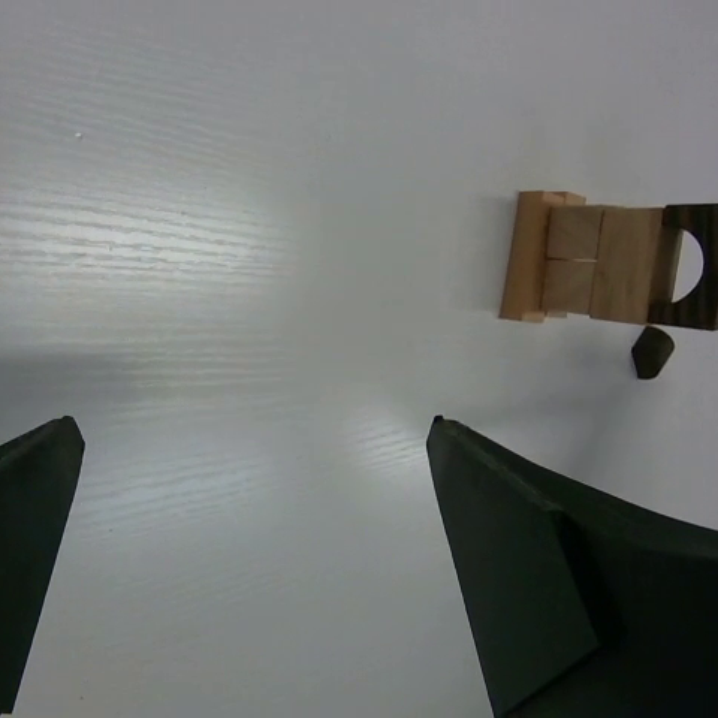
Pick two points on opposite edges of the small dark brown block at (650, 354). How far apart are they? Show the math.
Actual span ≈ 2.9 cm
Edges: (634, 344), (665, 363)
Span in the image = √((665 - 634)² + (363 - 344)²) = 36 px
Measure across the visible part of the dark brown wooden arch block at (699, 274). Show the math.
Actual span ≈ 5.8 cm
Edges: (692, 327), (710, 204)
Span in the image = √((710 - 692)² + (327 - 204)²) = 124 px
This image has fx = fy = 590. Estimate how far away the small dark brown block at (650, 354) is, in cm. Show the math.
Depth = focal length · actual span / span in the image = 590 · 2.9 / 36 = 47.5 cm
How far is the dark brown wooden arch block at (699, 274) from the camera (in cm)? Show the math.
Depth = focal length · actual span / span in the image = 590 · 5.8 / 124 = 27.6 cm
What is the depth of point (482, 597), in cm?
11.5
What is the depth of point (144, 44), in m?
0.200
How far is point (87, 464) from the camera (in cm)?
21.4
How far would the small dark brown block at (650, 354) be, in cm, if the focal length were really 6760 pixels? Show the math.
Depth = focal length · actual span / span in the image = 6760 · 2.9 / 36 = 544.6 cm
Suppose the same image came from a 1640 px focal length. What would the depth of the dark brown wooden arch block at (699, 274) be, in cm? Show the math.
Depth = focal length · actual span / span in the image = 1640 · 5.8 / 124 = 76.7 cm
